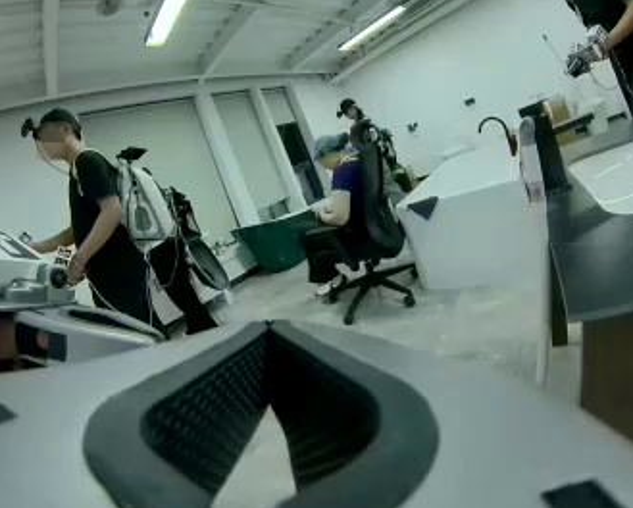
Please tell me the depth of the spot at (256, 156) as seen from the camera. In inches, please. 165.1 in
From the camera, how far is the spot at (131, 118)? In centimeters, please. 286.7 cm
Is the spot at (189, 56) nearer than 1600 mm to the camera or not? No
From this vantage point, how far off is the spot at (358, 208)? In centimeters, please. 167.0 cm
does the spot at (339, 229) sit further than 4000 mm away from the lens No
